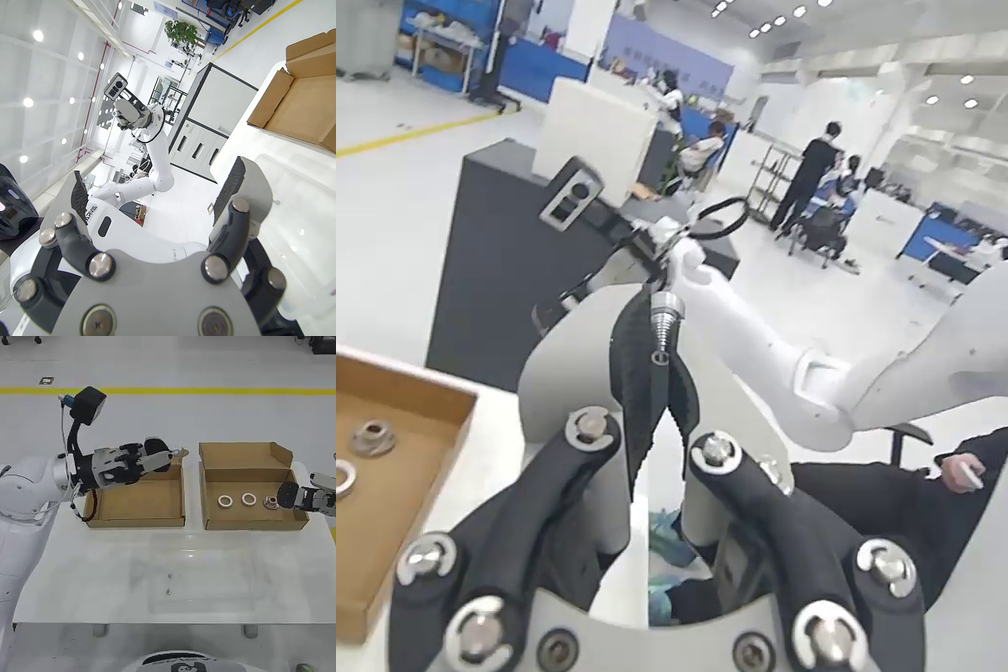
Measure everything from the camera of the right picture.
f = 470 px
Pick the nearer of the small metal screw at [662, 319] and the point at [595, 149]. the small metal screw at [662, 319]
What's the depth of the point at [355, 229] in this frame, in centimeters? 248.7cm
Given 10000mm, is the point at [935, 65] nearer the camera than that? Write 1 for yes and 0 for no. 1
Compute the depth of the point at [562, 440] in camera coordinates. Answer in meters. 0.089m
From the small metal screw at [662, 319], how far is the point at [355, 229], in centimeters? 301.3cm
